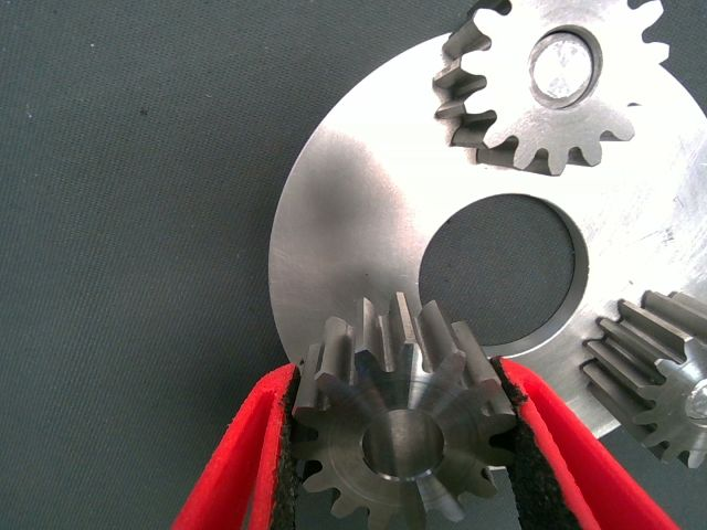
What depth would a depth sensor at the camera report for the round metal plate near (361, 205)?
~112 mm

